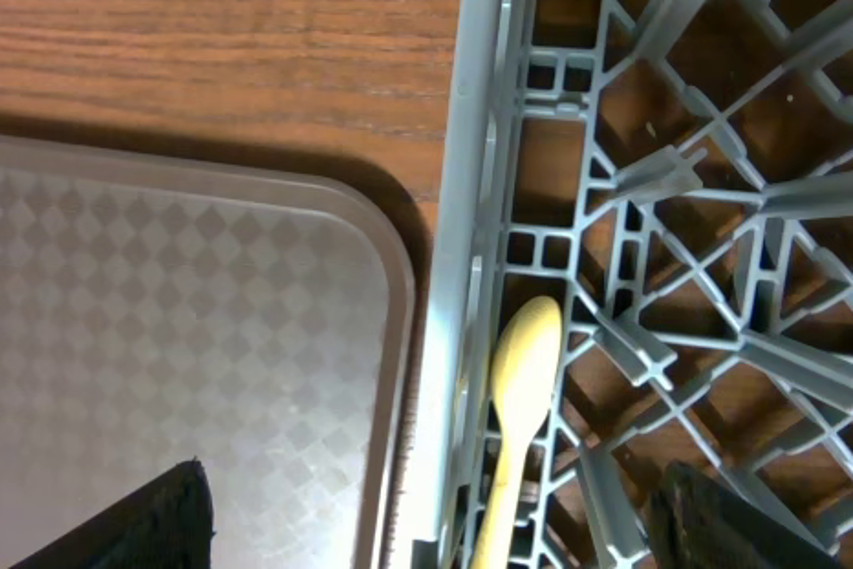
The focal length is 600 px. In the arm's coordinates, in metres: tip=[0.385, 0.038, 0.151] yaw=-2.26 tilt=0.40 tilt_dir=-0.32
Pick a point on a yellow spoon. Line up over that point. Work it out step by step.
Yellow spoon: pixel (526, 361)
Where the gripper would land: (461, 413)
Error right in the picture ≈ 0.017 m
Error up in the picture ≈ 0.004 m
Picture right, in the arm's axes = (cos(yaw), sin(yaw)) = (cos(-2.26), sin(-2.26)) = (-0.636, -0.772)
Picture up, in the arm's axes = (-sin(yaw), cos(yaw)) = (0.772, -0.636)
Move = error right × picture right + error up × picture up = 0.017 × (-0.636, -0.772) + 0.004 × (0.772, -0.636) = (-0.008, -0.016) m
Goal = tip + move = (0.385, 0.038) + (-0.008, -0.016) = (0.377, 0.022) m
Distance to move = √((-0.008)² + (-0.016)²) = 0.018 m
Already lined up (within 0.02 m)? 0.018 < 0.02, so yes
